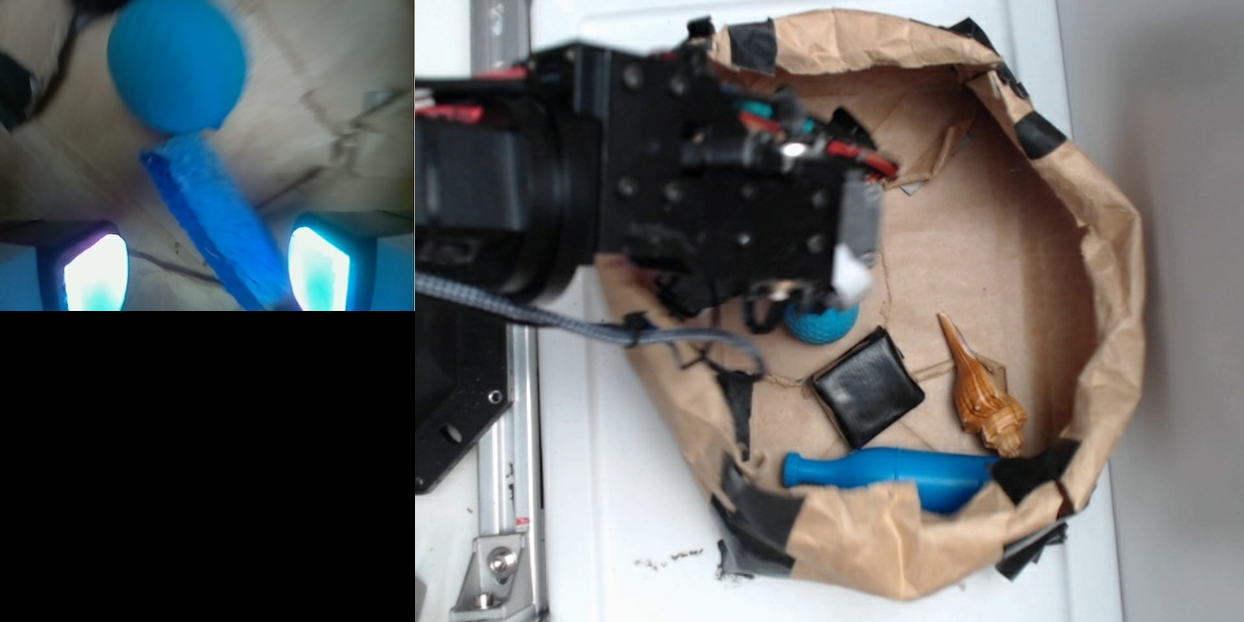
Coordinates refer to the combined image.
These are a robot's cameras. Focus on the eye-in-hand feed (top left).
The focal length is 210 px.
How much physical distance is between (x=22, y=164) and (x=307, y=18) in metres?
0.127

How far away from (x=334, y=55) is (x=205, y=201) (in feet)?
0.260

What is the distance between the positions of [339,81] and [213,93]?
6.4 cm

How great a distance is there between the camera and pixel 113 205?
0.089 metres

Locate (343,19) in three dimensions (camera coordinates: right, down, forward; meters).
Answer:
(0.059, -0.057, 0.079)

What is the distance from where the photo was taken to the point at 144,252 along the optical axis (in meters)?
0.095

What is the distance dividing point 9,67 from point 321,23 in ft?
0.397

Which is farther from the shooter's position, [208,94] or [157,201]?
[157,201]

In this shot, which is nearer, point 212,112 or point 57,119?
point 212,112

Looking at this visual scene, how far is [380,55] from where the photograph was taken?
0.275 ft

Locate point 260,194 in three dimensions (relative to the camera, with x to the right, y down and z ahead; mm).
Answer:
(28, 16, 94)

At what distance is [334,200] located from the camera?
0.318 ft

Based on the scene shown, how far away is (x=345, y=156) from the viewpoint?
0.093 meters

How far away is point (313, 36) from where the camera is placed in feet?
0.263

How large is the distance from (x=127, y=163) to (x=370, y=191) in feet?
0.370

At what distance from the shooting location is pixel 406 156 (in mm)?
94

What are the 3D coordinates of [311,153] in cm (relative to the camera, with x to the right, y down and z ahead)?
(5.0, -0.2, 9.2)

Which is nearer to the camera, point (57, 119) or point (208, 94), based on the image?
point (208, 94)

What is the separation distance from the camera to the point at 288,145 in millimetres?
90

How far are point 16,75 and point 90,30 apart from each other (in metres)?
0.033

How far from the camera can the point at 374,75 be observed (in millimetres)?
86
